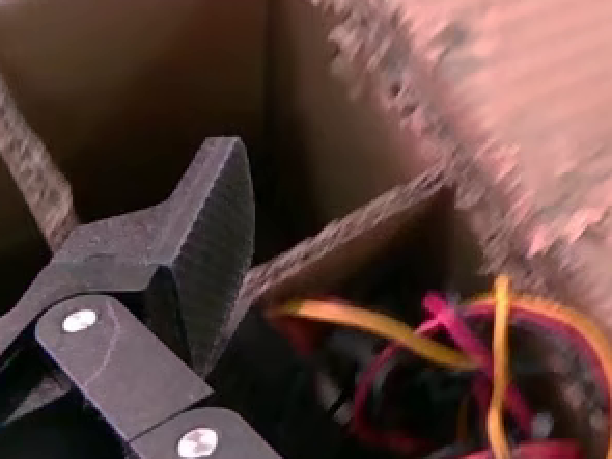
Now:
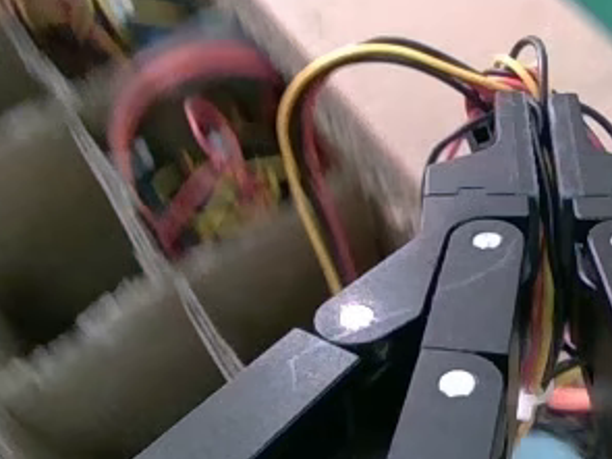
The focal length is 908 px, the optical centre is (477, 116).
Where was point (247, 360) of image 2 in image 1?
[61, 167]
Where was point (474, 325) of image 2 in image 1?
on the gripper
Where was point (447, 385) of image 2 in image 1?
on the gripper
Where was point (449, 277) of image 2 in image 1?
on the gripper
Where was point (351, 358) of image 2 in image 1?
on the gripper
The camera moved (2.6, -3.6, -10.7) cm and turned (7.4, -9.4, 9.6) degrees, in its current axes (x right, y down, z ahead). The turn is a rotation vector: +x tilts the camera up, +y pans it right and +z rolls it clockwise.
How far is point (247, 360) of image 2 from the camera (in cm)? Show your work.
Match in image 1: (61, 167)
Lens distortion: small
With the camera's turn undone = (61, 167) rotated by (-7.4, 9.4, -9.6) degrees = (246, 334)
Parallax in y = 334 − 360 = -26 px
Pixels from centre = 334 − 116 = 218 px
Depth = (focal length × move down − pixels from centre × move ahead) / parallax = (908 × (-3.6) − 218 × (-10.7)) / (-26) = (-3268.8 − (-2332.6)) / (-26) = -936.2 / (-26) = 36.0 cm
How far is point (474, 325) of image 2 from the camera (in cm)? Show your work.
Match in image 1: it moves with the camera, so can't triangulate
Depth ≈ 9.9 cm
